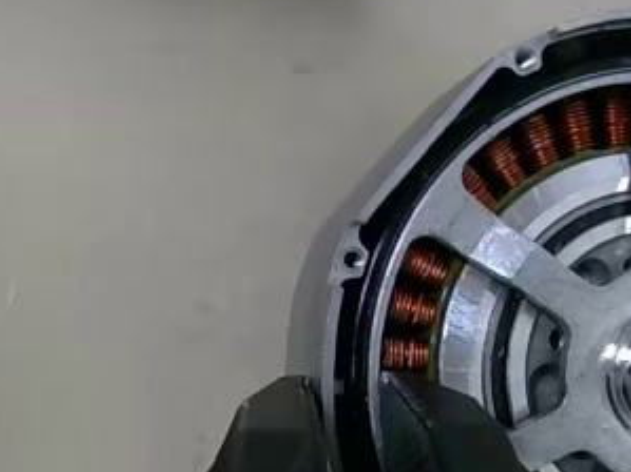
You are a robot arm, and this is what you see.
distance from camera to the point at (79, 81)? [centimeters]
13.7 centimeters.
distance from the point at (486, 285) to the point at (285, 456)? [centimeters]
4.4 centimeters.
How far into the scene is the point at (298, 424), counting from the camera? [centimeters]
7.9 centimeters.
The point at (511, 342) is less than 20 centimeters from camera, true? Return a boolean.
True
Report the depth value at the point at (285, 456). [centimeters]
7.3 centimeters.
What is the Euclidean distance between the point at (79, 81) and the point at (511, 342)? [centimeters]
8.0 centimeters.
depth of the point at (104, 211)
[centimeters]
13.5 centimeters.
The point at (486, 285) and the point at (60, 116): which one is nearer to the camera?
The point at (486, 285).
